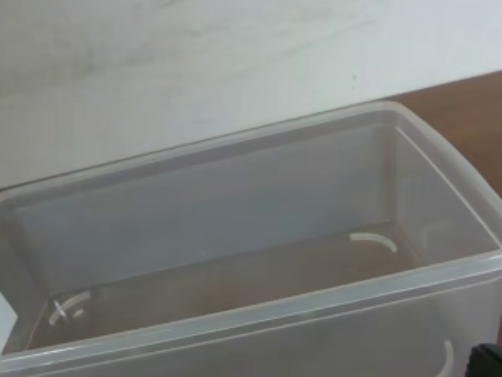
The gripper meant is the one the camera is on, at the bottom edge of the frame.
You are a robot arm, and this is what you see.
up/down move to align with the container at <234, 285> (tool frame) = down: 6.1 in
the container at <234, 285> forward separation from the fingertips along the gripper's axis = 9.4 in
